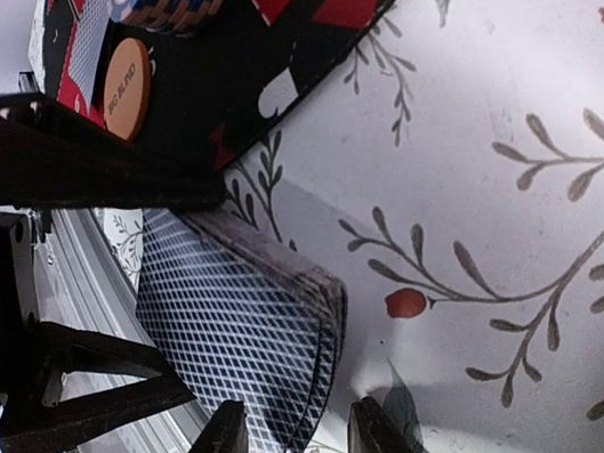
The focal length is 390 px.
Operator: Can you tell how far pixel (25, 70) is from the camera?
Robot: around 0.459 m
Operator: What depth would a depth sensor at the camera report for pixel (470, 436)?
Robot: around 0.075 m
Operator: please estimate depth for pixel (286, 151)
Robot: around 0.102 m
